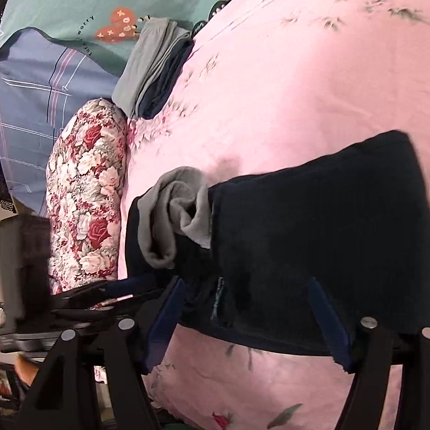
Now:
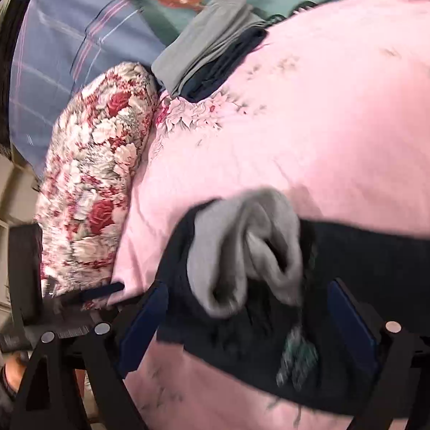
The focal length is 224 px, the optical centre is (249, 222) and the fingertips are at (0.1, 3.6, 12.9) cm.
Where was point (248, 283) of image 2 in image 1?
[176, 240]
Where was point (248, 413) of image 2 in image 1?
[215, 363]
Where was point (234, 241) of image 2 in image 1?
[161, 212]
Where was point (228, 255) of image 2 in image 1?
[160, 221]
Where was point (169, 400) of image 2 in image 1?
[165, 368]
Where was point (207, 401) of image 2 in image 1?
[186, 359]
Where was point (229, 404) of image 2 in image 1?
[200, 358]
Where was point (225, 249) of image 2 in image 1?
[153, 219]
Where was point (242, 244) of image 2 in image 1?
[167, 213]
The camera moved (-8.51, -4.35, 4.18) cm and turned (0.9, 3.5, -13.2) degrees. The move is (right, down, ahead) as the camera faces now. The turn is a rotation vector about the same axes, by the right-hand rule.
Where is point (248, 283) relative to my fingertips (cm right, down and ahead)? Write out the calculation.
Match in image 1: (176, 240)
Lens distortion: small
Without the rotation = (176, 240) rotated by (-0.9, -3.5, 13.2) degrees = (158, 225)
Disparity in x = 158 − 248 = -90 px
Pixels from centre = 158 − 249 = -91 px
Depth = (focal length × move right − pixels from centre × move ahead) / disparity = (224 × (-8.51) − (-91) × 4.18) / (-90) = (-1906.24 − (-380.38)) / (-90) = -1525.86 / (-90) = 17.0 cm
Right of the camera ≈ -0.1 cm
Down from the camera ≈ 4.8 cm
From the fingertips = (right, down, depth) − fingertips = (-0.1, 4.8, 17.0) − (0.1, 3.6, 12.9) = (-0.2, 1.2, 4.1) cm
Would the fingertips close on that exact spot? no
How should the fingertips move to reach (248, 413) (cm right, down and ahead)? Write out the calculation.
Match in image 1: (215, 363)
Lens distortion: too large to triangulate
Depth ≈ 16.5 cm
Right of the camera ≈ -0.1 cm
Down from the camera ≈ 19.4 cm
From the fingertips = (right, down, depth) − fingertips = (-0.1, 19.4, 16.5) − (0.1, 3.6, 12.9) = (-0.2, 15.8, 3.6) cm
Would the fingertips close on that exact spot? no
